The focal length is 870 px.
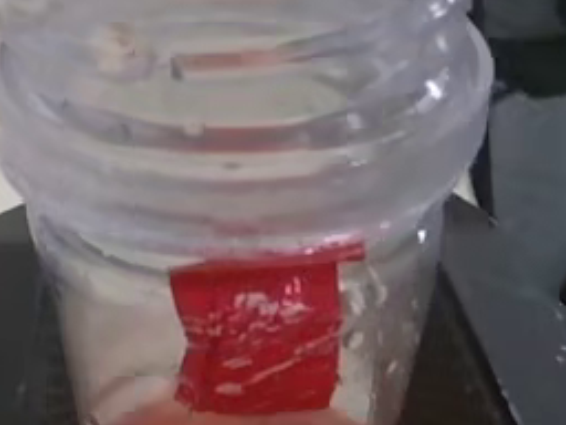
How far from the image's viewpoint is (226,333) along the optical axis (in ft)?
0.210

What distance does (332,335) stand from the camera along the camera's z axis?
0.219 feet

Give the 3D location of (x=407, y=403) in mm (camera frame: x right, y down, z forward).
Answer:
(10, 16, 76)

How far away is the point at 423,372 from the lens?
0.073 m

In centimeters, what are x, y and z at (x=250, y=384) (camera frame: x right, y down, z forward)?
(-0.3, 1.3, 6.7)

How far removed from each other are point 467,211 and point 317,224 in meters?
0.021

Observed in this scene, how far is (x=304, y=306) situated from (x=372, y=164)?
0.011 meters

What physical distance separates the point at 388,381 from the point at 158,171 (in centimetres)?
2.7

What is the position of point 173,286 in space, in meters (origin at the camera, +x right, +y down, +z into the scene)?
(-0.008, 0.005, 0.063)

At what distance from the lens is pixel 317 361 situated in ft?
0.221

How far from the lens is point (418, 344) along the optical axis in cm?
7.3

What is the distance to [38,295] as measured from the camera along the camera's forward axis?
0.220 ft

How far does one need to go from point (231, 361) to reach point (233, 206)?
0.041 ft

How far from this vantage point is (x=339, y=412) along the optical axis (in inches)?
2.81

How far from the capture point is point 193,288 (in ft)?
0.205

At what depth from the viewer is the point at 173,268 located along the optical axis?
2.45 inches
